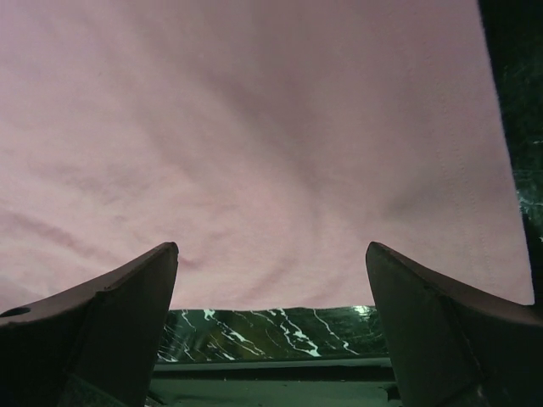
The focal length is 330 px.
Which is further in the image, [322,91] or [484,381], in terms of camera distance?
[322,91]

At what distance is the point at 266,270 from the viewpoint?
218 millimetres

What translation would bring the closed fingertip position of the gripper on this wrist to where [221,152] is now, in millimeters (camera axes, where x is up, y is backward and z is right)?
(46, -14, -24)

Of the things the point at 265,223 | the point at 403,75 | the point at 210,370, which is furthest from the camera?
the point at 210,370

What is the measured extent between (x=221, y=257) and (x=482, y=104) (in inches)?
6.60

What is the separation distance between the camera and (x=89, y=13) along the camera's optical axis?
0.14 m

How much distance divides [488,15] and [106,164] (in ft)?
0.63

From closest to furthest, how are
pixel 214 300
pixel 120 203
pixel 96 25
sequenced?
pixel 96 25 < pixel 120 203 < pixel 214 300

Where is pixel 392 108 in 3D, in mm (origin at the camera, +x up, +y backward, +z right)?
(38, -125, 44)

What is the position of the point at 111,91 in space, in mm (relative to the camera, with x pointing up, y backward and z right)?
(56, -158, -78)

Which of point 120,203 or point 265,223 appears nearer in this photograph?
point 265,223

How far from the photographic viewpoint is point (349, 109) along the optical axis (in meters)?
0.13

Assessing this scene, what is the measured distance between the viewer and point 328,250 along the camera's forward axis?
7.40 inches

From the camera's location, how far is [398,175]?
0.14 meters

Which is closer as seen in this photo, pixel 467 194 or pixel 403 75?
pixel 403 75

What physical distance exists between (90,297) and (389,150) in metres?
0.12

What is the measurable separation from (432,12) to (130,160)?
0.520 ft

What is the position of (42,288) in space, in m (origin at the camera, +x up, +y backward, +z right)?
(-0.091, -0.365, -0.258)

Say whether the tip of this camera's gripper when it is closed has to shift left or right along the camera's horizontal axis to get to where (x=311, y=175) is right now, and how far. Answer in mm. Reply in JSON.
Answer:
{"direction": "right", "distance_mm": 19}

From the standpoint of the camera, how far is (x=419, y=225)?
0.16 m

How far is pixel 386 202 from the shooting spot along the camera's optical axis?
0.15m

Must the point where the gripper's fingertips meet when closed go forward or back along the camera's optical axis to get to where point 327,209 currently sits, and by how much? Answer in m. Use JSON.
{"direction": "forward", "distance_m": 0.018}

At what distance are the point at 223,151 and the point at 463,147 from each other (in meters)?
0.10

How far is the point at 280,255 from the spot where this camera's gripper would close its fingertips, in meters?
0.06

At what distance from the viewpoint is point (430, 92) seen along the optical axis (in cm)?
11.8

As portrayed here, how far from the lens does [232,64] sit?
5.20 inches

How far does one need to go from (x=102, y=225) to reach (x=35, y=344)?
0.647ft
